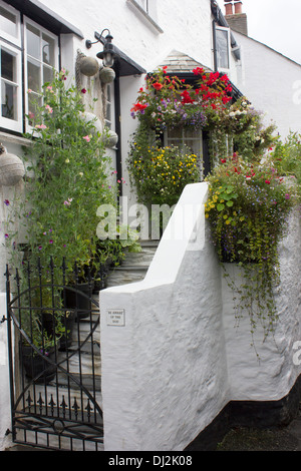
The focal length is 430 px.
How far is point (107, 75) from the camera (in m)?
6.508
